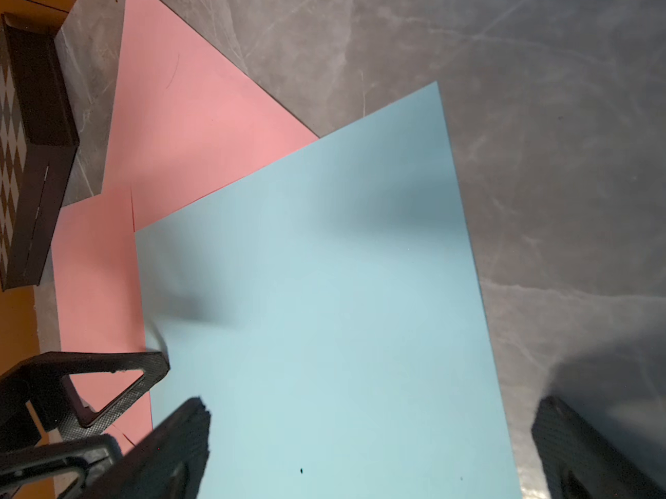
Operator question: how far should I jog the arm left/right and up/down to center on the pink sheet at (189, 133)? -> 11.6 centimetres left / 3.7 centimetres up
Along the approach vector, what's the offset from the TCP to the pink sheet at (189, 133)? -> 15.1 centimetres
